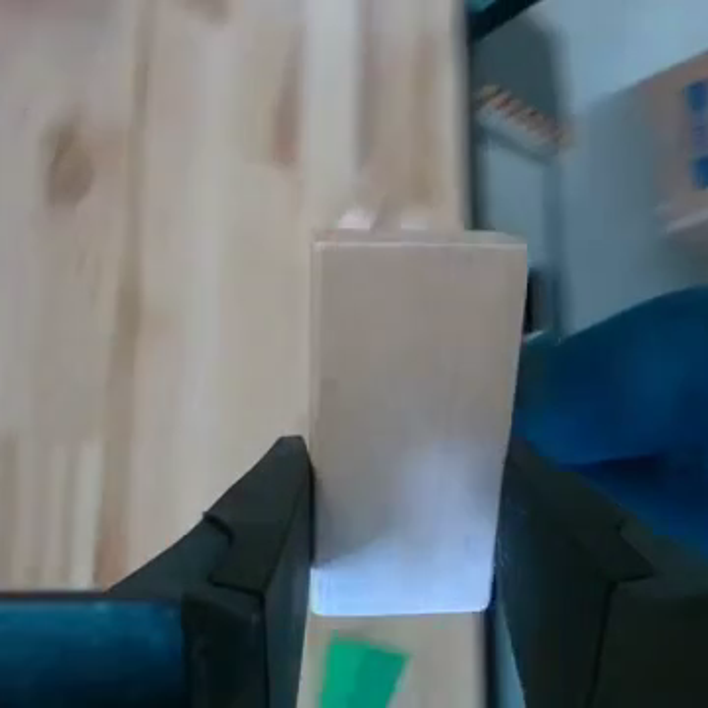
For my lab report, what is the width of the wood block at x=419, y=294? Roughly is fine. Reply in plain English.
Something like 3 cm.

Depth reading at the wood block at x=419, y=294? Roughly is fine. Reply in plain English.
Somewhere near 9 cm.

